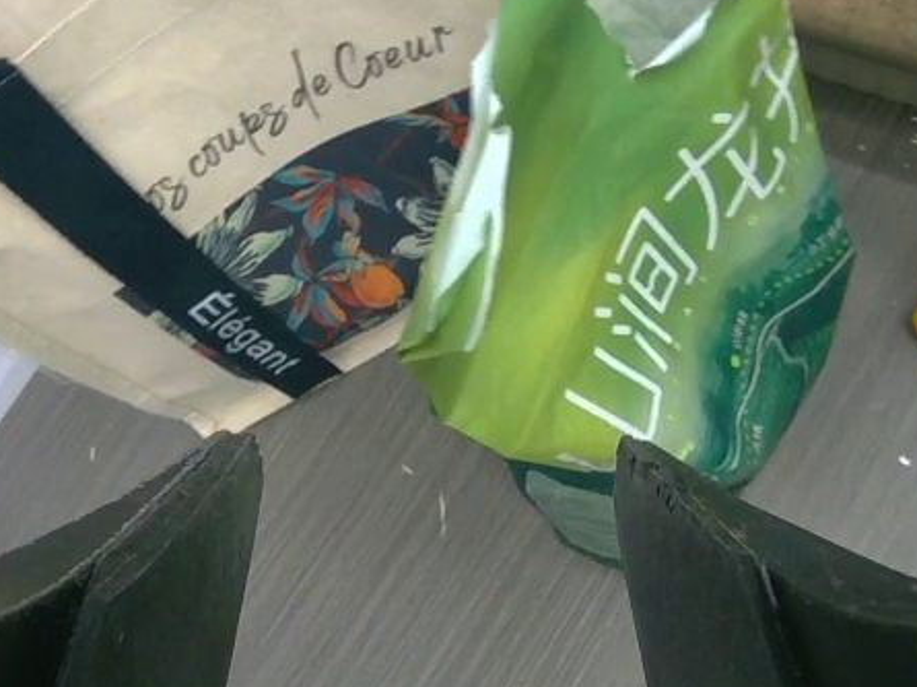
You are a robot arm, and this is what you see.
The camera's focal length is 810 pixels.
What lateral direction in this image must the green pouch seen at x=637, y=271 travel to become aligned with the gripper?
left

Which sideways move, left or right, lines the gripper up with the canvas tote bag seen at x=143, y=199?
left

